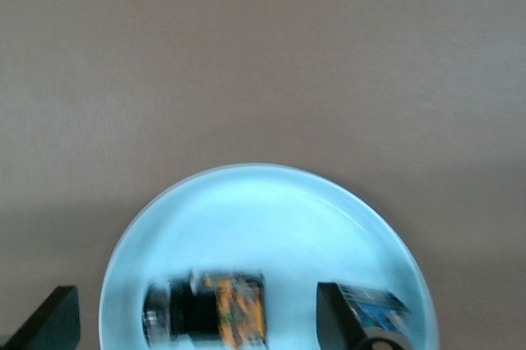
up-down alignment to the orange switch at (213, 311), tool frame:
Down 35 mm.
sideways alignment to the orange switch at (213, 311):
Right 4 mm.
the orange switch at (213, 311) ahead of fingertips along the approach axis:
51 mm.
